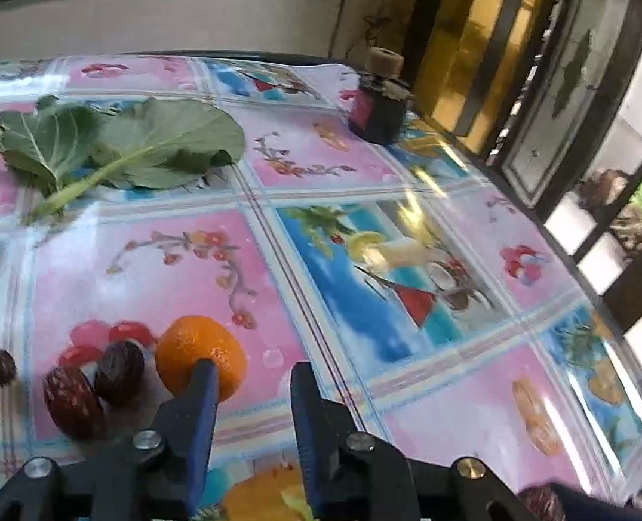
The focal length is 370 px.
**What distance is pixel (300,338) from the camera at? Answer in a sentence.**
The z-distance from the camera to pixel (300,338) is 175 millimetres.

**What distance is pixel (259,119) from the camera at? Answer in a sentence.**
The z-distance from the camera to pixel (259,119) is 320 millimetres.

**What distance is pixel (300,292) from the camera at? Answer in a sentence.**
The z-distance from the camera to pixel (300,292) is 195 millimetres.

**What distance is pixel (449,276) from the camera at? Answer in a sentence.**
The z-distance from the camera to pixel (449,276) is 239 millimetres.

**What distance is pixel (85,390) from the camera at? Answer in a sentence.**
The z-distance from the camera to pixel (85,390) is 108 millimetres.

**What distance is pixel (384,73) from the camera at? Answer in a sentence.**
The z-distance from the camera to pixel (384,73) is 320 millimetres.

